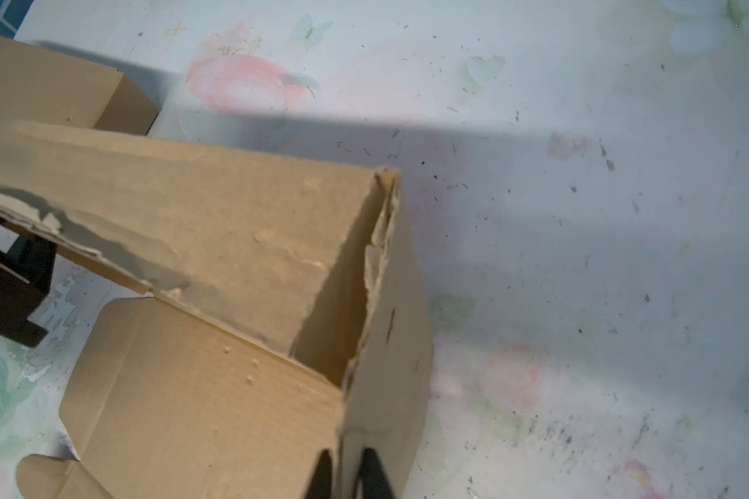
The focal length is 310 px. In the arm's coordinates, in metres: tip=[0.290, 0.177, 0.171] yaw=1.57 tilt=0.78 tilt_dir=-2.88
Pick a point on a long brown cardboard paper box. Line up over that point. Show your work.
Long brown cardboard paper box: at (208, 399)
Spot straight below the gripper: (392, 415)
Offset right in the picture ≈ -0.157 m
Offset up in the picture ≈ 0.010 m
Picture right, in the arm's axes = (cos(yaw), sin(yaw)) = (cos(1.57), sin(1.57)) = (0.001, 1.000)
Picture up, in the arm's axes = (-sin(yaw), cos(yaw)) = (-1.000, 0.001)
Move = offset right * picture right + offset up * picture up = -0.157 * (0.001, 1.000) + 0.010 * (-1.000, 0.001) = (-0.010, -0.157) m
New position = tip + move = (0.290, 0.177) + (-0.010, -0.157) = (0.280, 0.020) m
Distance to move = sqrt((-0.010)^2 + (-0.157)^2) = 0.157 m
Already lined up (within 0.02 m)? 0.157 >= 0.02, so no
